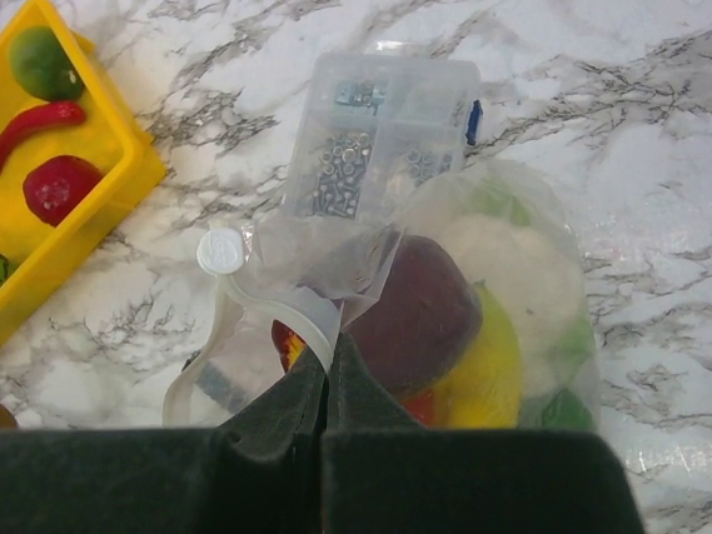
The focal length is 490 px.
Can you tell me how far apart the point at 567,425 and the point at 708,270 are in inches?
5.59

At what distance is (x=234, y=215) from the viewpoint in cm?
46.8

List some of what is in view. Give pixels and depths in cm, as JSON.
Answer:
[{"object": "red chili", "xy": [28, 125], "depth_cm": 54.5}]

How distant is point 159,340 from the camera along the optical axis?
0.48 meters

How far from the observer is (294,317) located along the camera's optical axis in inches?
5.79

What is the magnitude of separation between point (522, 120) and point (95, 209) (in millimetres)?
387

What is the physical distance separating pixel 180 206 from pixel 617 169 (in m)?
0.39

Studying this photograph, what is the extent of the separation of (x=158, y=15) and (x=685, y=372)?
0.59 m

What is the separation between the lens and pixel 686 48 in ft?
1.15

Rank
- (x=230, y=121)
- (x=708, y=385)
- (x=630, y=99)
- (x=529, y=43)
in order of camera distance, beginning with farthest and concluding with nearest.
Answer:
(x=230, y=121)
(x=529, y=43)
(x=630, y=99)
(x=708, y=385)

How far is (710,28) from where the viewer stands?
1.138 ft

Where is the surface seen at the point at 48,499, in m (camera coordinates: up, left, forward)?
(-0.015, 0.020, 0.031)

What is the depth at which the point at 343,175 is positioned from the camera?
0.42 m

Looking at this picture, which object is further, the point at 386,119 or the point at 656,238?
the point at 386,119

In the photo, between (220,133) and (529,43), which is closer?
(529,43)

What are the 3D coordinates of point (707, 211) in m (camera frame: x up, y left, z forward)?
(0.038, -0.240, 0.334)

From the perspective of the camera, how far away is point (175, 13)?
0.52 m

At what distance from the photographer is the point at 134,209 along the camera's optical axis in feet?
1.68
